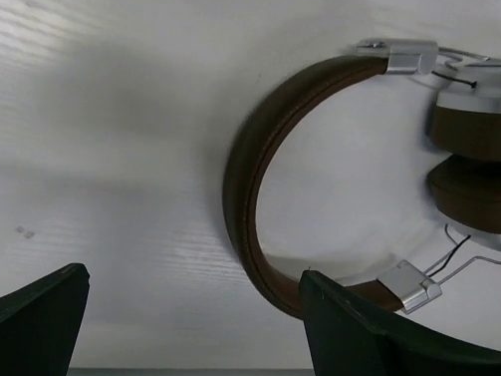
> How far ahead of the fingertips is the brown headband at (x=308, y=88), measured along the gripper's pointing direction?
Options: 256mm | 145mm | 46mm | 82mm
82mm
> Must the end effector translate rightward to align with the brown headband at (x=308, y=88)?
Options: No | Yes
Yes
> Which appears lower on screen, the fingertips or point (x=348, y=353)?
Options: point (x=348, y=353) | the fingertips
point (x=348, y=353)
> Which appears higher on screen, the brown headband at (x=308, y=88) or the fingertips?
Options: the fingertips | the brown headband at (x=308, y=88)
the brown headband at (x=308, y=88)
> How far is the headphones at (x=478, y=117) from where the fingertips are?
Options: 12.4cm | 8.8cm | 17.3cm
17.3cm
